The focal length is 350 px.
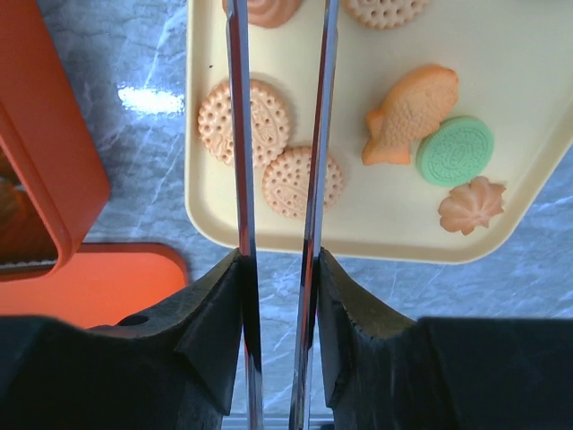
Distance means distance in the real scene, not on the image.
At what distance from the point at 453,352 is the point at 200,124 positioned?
17.2 centimetres

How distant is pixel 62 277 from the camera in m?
0.246

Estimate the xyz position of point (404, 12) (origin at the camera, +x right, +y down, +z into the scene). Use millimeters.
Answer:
(51, -91, 159)

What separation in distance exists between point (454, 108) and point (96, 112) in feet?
0.643

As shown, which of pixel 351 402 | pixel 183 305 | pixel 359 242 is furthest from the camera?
pixel 359 242

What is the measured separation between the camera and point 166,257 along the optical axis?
237 mm

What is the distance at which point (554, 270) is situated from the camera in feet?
0.968

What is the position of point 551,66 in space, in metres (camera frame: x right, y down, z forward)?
(0.140, -0.079, 0.189)

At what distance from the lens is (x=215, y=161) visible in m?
0.203

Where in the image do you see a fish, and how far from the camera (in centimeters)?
[412,111], 17.9 centimeters

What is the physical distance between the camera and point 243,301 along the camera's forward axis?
0.127 m

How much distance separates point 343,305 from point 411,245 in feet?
0.611

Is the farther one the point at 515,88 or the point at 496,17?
the point at 515,88

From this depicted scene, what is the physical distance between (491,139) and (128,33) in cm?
20.1

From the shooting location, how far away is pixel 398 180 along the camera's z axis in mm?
224

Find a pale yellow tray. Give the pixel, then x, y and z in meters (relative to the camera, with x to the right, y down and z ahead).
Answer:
(358, 228), at (0.045, 0.011, 0.244)

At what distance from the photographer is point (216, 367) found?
0.311ft

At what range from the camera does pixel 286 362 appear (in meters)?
0.336

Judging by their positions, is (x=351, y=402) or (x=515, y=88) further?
(x=515, y=88)

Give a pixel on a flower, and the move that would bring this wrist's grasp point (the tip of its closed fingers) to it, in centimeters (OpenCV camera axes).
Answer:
[472,204], offset (12.2, -2.4, 7.9)
